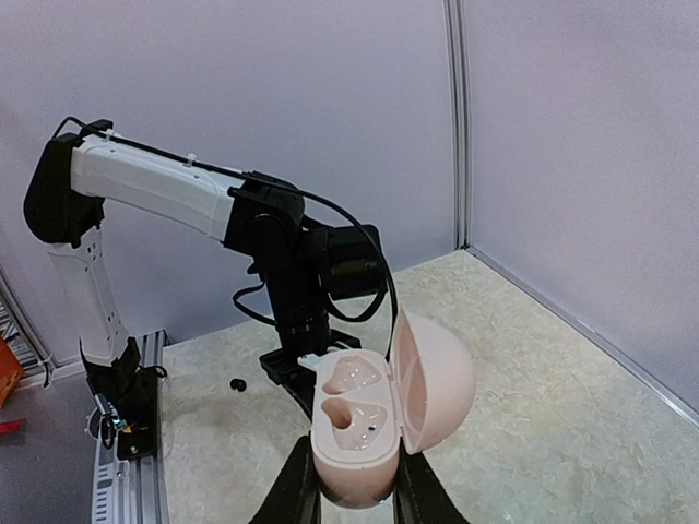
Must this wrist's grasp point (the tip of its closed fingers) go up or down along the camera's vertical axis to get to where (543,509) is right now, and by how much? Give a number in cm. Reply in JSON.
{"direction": "down", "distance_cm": 23.8}

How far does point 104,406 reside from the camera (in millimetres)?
443

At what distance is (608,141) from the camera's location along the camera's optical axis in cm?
44.9

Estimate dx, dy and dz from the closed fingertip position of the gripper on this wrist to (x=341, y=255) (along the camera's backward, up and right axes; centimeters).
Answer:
(-26.2, 5.8, -1.0)

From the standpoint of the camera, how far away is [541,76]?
52.7cm

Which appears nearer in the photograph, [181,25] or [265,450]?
[265,450]

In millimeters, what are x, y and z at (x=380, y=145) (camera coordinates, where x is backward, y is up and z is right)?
(-728, 233, 60)

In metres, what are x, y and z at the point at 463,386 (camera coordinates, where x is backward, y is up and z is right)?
(-0.077, -0.028, 0.025)

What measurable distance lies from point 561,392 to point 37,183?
28.30 inches

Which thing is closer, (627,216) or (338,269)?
(338,269)

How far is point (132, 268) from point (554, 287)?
2.705 feet

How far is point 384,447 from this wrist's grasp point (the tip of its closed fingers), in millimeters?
24

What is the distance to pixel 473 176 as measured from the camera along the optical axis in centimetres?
80.1

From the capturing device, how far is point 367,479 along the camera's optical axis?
7.2 cm

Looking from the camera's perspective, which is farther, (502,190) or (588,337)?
(502,190)

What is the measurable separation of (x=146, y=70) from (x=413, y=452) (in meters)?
0.662

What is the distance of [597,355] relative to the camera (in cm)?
51.2

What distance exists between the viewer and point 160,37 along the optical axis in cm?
48.5

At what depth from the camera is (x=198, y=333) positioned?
29.95 inches

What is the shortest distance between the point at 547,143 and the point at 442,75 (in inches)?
10.83

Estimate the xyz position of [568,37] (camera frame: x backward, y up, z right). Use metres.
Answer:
(-0.442, 0.350, 0.340)

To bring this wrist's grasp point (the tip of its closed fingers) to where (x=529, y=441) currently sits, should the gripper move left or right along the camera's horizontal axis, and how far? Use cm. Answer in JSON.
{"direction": "right", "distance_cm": 23.4}

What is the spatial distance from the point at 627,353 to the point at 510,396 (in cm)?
24.7

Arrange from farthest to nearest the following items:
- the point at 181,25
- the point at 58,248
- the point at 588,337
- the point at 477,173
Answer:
the point at 477,173, the point at 588,337, the point at 181,25, the point at 58,248

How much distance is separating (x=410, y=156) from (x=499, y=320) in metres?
0.381

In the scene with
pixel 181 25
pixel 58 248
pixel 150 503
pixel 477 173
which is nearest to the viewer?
pixel 58 248

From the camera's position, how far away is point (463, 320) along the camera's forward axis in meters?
0.647
